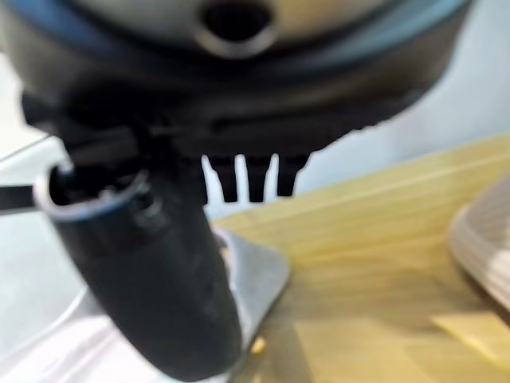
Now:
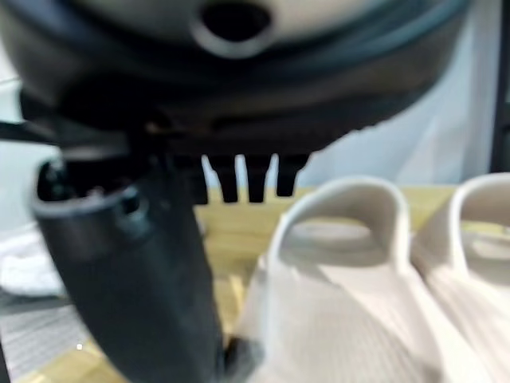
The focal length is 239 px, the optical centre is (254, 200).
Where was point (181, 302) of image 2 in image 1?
on the gripper
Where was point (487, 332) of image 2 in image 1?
out of view
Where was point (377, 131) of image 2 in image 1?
[479, 68]
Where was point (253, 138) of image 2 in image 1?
on the gripper
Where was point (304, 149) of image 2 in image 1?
on the gripper
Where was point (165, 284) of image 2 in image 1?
on the gripper
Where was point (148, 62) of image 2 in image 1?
on the gripper
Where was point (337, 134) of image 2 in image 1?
on the gripper
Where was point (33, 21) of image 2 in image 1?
on the gripper
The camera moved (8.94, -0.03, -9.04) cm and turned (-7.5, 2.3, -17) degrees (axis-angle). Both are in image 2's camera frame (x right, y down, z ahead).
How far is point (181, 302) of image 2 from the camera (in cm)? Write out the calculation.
Same point in image 1: it moves with the camera, so can't triangulate
Estimated depth ≈ 7.5 cm
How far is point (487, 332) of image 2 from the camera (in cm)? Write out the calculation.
Same point in image 1: out of view, so can't triangulate
Estimated depth ≈ 11.0 cm
